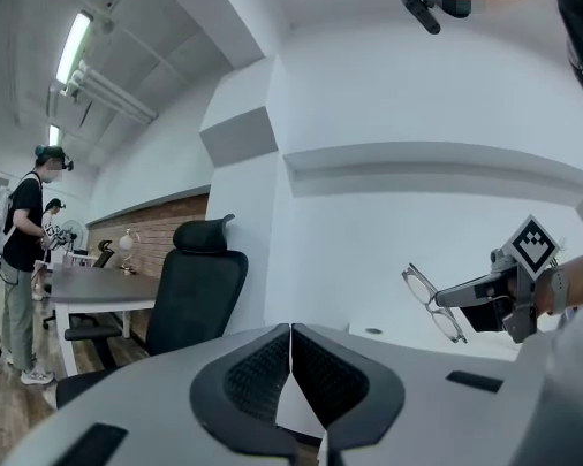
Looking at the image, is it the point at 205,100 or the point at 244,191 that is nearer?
the point at 244,191

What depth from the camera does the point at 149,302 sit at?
0.717m

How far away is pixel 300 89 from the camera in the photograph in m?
0.832

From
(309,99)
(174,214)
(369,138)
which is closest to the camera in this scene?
(369,138)

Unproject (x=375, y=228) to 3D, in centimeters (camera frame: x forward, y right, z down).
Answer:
(70.8, 35.9, -2.1)

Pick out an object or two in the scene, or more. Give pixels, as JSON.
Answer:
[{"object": "glasses", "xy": [429, 297]}]

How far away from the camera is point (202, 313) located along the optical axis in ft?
1.733

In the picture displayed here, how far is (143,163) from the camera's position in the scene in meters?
1.551

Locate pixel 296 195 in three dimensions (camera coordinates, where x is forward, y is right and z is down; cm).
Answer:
(87.7, 2.7, -19.5)

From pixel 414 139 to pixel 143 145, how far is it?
2.784m

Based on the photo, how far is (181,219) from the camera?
4.004 feet

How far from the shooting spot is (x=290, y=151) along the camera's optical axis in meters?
0.756

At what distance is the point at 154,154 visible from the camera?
1.457 metres

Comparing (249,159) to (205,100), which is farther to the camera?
(205,100)

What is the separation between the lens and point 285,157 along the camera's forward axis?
0.782m

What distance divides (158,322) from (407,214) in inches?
45.80

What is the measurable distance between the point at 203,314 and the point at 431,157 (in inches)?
43.83

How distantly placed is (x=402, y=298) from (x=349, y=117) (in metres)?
0.811
